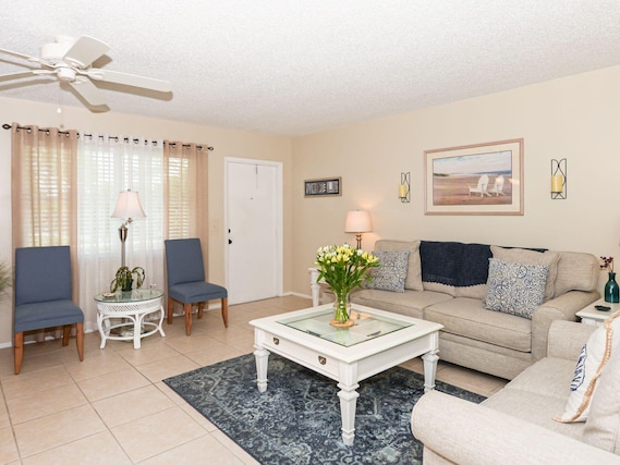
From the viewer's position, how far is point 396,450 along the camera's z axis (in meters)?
2.18

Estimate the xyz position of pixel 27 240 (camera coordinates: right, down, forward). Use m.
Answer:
(-2.81, 0.08, 3.85)

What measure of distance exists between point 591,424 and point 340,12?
7.27ft

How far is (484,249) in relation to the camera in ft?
12.4

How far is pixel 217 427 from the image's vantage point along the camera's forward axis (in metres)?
2.42

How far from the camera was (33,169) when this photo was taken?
12.7 feet

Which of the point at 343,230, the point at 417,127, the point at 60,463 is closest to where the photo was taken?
the point at 60,463

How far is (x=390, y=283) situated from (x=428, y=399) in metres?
2.54

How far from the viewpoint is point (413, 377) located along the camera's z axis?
3.14 metres

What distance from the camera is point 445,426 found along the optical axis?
1.37 metres

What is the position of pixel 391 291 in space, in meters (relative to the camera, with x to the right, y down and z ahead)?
(0.81, 0.59, 4.00)

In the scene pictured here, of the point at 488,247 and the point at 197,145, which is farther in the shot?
the point at 197,145

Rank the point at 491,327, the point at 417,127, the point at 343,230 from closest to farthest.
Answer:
the point at 491,327 → the point at 417,127 → the point at 343,230

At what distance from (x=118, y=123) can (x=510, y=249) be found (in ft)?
14.0

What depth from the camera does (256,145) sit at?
18.8ft

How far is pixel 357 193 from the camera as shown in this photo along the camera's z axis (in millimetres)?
5201

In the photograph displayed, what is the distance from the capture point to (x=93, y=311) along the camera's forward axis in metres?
4.30

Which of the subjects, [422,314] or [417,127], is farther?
[417,127]

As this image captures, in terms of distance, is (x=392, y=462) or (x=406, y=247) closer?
(x=392, y=462)

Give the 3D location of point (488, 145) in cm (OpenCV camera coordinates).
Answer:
(176, -86, 396)

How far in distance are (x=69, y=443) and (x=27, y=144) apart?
3003 millimetres

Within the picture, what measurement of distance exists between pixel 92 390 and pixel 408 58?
338cm

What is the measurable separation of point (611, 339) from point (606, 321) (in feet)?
0.41
